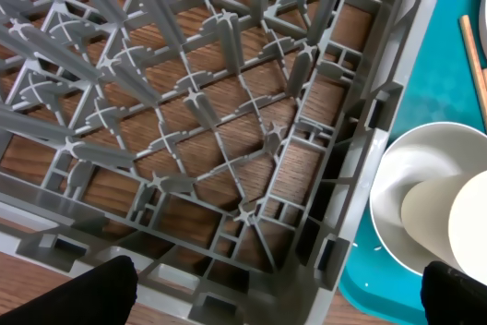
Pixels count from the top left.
Horizontal and vertical move so the jaws point at the chopstick near (x=481, y=74)? Use a full sentence.
You point straight at the chopstick near (x=481, y=74) after moving 19 cm right and 3 cm up.
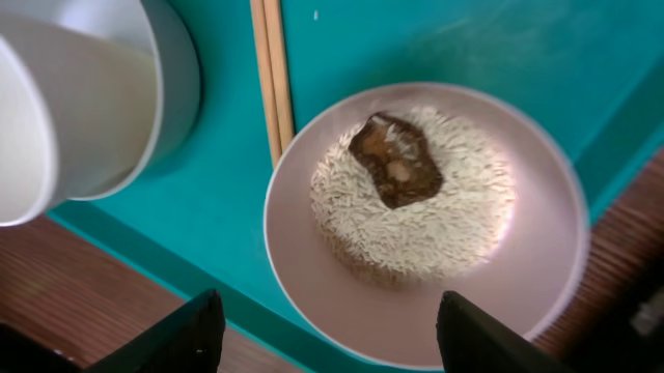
Horizontal and vertical move so the jaws point at the small white cup? Use a full sentence.
You point straight at the small white cup after moving 9 cm left and 6 cm up.
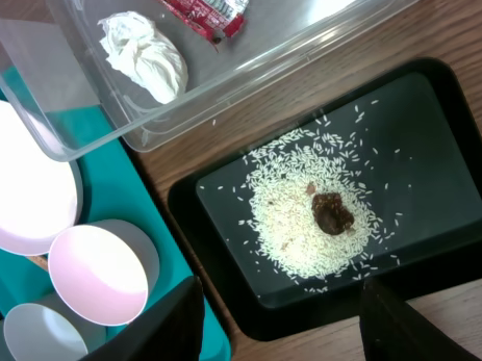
Horizontal and vertical move so the jaws point at the red-and-white snack wrapper? Use a full sentence.
You point straight at the red-and-white snack wrapper after moving 6 cm left and 8 cm up.
